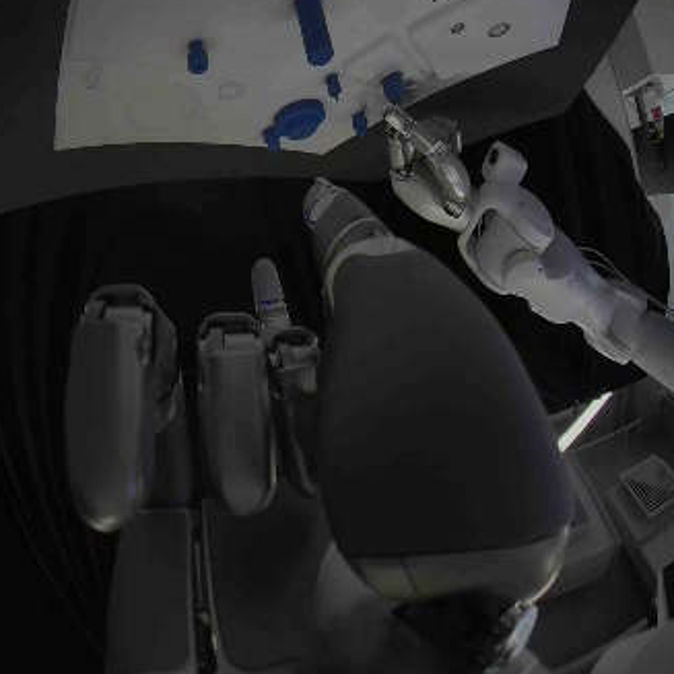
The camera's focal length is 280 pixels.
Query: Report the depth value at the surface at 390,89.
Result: approximately 23.9 cm
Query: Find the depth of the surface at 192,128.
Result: approximately 22.7 cm
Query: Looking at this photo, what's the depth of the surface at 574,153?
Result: approximately 86.8 cm
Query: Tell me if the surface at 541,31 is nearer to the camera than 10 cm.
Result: no
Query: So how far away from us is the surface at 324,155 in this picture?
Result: approximately 46.7 cm
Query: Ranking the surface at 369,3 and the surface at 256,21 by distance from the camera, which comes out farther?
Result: the surface at 369,3
